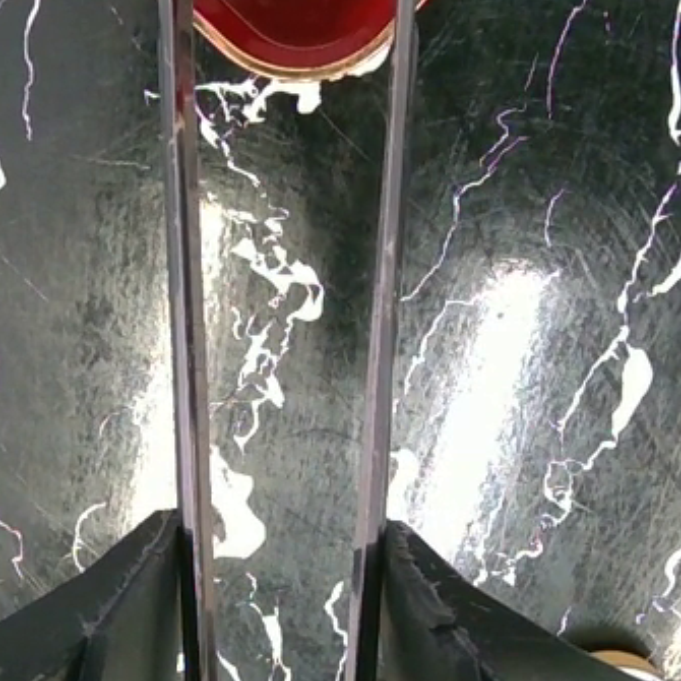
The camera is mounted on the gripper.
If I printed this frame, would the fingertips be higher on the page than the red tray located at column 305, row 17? No
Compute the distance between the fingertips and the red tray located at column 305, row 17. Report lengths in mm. Around 136 mm
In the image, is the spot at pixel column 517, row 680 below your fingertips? Yes
